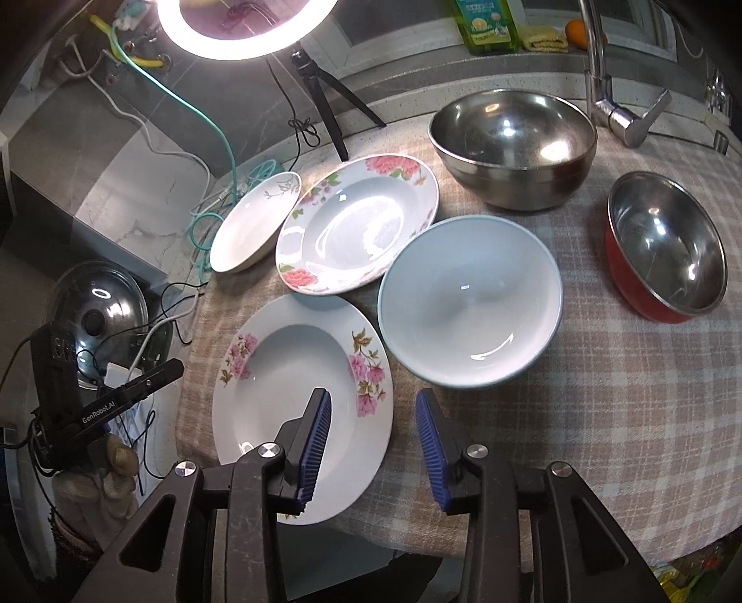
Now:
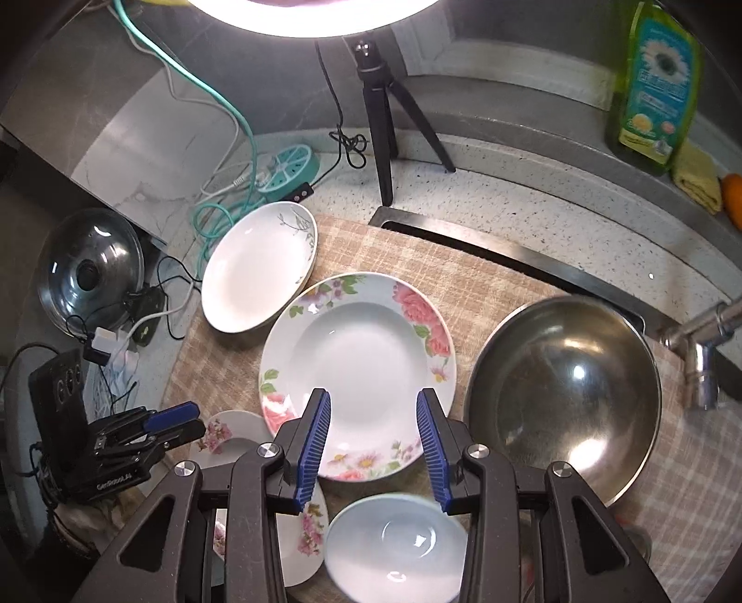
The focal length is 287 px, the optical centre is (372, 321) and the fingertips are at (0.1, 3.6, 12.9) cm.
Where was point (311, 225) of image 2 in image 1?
[293, 179]
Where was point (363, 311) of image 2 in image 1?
[351, 191]
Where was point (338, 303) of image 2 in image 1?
[328, 196]
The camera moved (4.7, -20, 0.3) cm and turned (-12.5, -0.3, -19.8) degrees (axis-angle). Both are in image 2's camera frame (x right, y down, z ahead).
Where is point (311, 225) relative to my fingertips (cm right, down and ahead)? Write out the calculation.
Same point in image 1: (293, 179)
Lens distortion: too large to triangulate
Estimated depth ≈ 31.7 cm
Right of the camera ≈ -7.2 cm
Down from the camera ≈ -11.3 cm
Offset = (right, down, depth) − fingertips = (-7.2, -11.3, 31.7) − (0.1, 3.6, 12.9) = (-7.3, -14.9, 18.8) cm
If I closed now, would that point be between the fingertips? no
